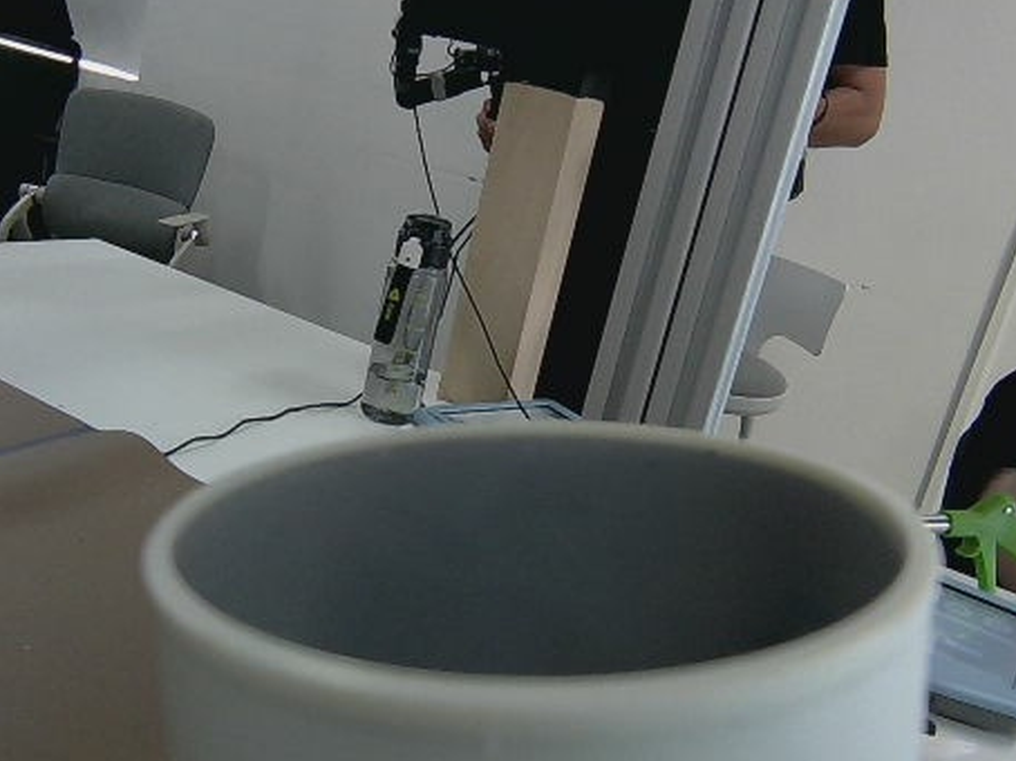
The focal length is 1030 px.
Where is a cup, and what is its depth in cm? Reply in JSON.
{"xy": [643, 715], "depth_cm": 8.7}
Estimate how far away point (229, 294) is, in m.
1.574
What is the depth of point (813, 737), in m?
0.091
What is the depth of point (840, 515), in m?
0.136
